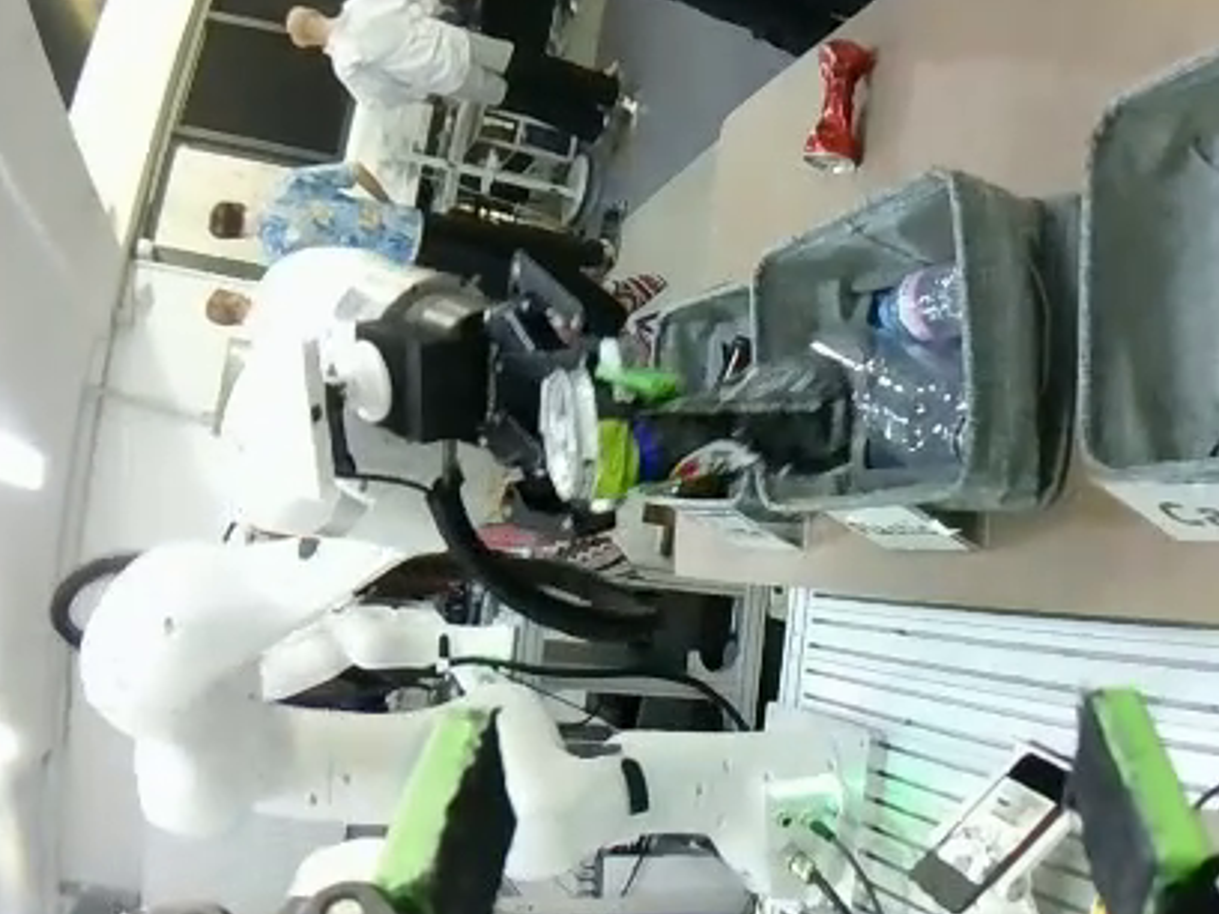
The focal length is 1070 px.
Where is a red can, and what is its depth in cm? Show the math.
Position in the image: (841, 100)
Opposite edges: (831, 169), (847, 41)
Apparent span = sqrt((847 - 831)^2 + (169 - 41)^2) = 129 px
True span: about 13.0 cm
Depth = focal length * true span / apparent span = 1070 * 13.0 / 129 = 107.8 cm
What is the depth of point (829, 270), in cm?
92.0
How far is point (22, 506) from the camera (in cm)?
392.6
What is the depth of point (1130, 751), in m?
0.121
